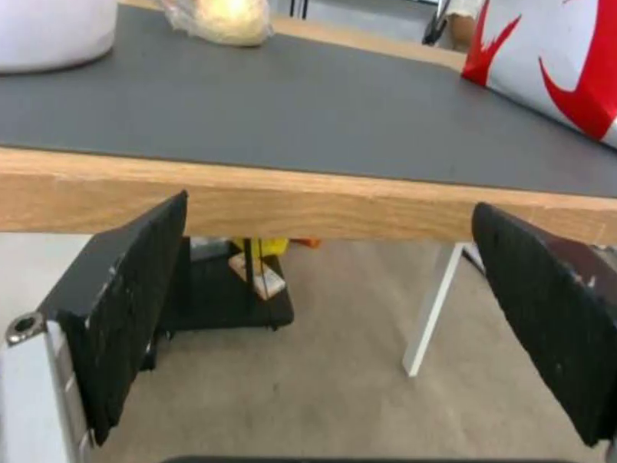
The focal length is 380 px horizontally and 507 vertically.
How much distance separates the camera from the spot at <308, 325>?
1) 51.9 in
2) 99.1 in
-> 1
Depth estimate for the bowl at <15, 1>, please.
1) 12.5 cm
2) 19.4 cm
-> 2
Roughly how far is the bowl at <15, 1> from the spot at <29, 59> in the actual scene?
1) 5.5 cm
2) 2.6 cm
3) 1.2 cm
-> 2
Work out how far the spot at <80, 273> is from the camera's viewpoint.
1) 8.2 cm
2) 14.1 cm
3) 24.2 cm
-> 1
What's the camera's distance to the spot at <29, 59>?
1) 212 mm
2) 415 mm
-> 1
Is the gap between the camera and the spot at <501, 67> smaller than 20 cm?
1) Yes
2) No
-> 2
